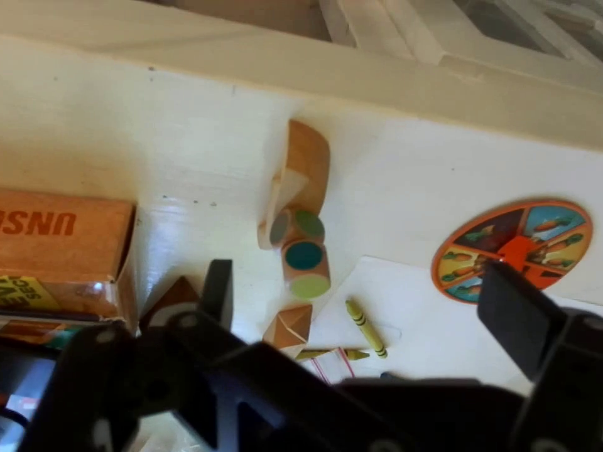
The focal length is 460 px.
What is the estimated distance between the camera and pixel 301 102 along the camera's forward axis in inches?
7.94

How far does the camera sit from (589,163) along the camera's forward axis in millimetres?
245

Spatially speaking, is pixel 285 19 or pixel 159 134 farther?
pixel 285 19

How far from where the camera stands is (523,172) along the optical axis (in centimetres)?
24.4

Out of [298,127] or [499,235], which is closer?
[298,127]

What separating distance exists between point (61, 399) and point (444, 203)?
0.701ft

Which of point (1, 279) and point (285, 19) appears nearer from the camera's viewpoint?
point (1, 279)

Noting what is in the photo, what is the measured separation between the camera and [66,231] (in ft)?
0.669

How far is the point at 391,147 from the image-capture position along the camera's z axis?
0.735 feet

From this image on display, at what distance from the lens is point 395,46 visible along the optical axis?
348mm

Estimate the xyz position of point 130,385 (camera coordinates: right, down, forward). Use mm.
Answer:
(-40, 38, 106)

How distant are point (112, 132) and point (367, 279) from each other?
6.90 inches

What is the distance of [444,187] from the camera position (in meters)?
0.246

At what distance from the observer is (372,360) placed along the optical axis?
1.229 ft

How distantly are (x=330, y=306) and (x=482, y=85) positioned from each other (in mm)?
163

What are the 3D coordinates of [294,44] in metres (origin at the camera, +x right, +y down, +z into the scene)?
(-0.004, -0.092, 0.234)

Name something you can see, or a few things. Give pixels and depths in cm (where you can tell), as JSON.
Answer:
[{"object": "round orange-rimmed spinner disc", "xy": [566, 220], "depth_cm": 26.9}, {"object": "darker brown block", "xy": [171, 301]}, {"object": "faceted wooden block", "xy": [289, 328], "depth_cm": 30.2}]
